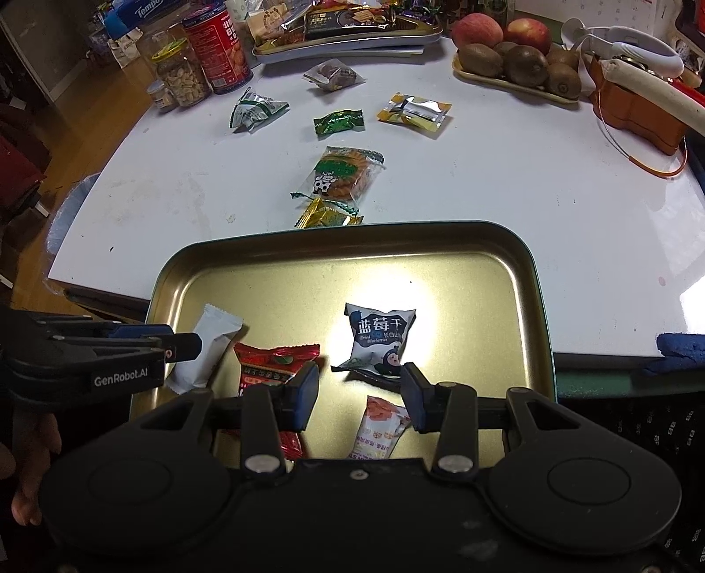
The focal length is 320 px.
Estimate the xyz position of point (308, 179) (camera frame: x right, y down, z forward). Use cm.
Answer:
(-5.1, -10.7, 30.6)

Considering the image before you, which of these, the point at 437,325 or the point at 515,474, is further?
the point at 437,325

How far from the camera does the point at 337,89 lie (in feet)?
1.30

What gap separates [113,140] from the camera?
43.49 inches

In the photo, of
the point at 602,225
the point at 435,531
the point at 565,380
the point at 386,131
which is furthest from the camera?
the point at 386,131

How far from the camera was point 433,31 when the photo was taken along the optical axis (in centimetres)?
37.1

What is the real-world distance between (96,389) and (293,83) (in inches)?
19.02

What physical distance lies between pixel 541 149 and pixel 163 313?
429mm

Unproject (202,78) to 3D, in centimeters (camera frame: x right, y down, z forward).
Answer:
(-27.2, -35.9, 42.9)

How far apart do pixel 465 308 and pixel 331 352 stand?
10.6 centimetres

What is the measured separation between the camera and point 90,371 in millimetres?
95

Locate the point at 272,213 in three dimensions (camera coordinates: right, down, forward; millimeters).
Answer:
(-88, -75, 314)

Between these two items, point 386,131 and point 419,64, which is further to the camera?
point 419,64

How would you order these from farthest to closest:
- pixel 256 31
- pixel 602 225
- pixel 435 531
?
pixel 256 31
pixel 602 225
pixel 435 531

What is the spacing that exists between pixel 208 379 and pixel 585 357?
312mm

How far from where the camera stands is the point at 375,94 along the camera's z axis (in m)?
0.38

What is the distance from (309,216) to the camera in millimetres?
279

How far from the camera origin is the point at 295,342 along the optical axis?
250 millimetres

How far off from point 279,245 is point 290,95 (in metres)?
0.28

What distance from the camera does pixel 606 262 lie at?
0.800 feet

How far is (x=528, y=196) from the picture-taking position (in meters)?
0.28

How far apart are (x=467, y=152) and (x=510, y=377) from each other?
233mm
